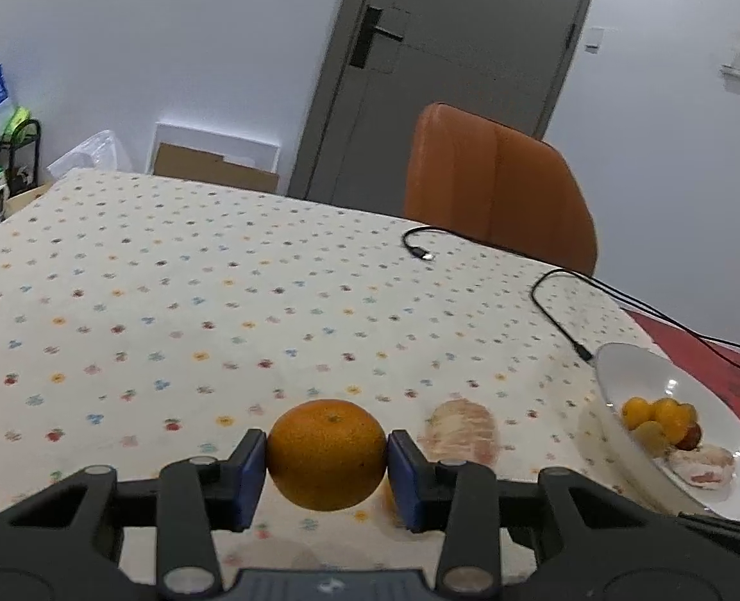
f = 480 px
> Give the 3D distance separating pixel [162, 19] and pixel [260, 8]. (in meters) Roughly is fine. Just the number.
0.35
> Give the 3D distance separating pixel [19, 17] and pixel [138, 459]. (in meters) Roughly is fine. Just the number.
1.91
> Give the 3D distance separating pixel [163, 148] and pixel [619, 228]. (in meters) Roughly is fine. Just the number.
1.53
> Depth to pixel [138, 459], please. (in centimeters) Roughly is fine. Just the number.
18
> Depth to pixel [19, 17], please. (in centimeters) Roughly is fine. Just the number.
117
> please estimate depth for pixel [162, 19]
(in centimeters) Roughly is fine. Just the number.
134
